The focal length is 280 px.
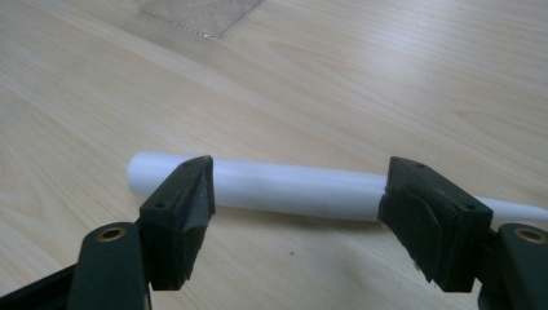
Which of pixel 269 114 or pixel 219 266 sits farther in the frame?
pixel 269 114

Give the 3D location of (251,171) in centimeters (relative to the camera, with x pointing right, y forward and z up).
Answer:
(-1.1, 14.6, -0.8)

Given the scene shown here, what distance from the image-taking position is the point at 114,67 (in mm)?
227

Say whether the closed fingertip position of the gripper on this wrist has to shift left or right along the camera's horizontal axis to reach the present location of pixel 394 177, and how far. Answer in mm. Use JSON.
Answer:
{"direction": "right", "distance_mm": 31}

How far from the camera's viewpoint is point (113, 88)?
0.213 metres

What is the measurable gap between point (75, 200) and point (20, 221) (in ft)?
0.101

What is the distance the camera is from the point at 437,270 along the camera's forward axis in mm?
72

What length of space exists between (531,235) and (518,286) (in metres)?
0.017

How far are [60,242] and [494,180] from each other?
24.5cm

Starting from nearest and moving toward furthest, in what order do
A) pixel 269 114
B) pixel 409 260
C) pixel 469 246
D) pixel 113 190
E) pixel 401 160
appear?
pixel 469 246, pixel 401 160, pixel 409 260, pixel 113 190, pixel 269 114

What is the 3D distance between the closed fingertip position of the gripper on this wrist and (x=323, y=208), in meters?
0.038

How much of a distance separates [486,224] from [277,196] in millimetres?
90

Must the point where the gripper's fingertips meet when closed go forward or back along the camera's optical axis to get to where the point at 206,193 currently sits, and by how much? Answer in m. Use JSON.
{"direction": "back", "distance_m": 0.023}

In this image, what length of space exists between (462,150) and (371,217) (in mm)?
79

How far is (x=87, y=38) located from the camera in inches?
9.83

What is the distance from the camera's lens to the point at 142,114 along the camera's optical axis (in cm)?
19.8

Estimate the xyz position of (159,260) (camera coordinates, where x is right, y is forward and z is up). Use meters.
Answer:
(-0.028, 0.068, -0.026)

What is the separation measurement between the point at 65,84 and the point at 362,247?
245 millimetres

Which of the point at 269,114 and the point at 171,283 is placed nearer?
the point at 171,283

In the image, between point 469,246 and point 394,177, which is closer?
point 469,246

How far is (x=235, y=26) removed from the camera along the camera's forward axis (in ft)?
0.803

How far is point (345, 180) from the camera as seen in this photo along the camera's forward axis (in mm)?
140

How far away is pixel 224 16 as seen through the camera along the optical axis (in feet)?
0.742

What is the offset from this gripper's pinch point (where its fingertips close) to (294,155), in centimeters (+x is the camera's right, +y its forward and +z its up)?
(0.4, 6.2, 0.6)

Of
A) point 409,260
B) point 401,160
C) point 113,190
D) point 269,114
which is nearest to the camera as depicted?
point 401,160

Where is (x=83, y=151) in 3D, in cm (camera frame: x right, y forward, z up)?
(-12.5, 18.4, 0.2)

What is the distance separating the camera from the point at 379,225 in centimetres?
14.8
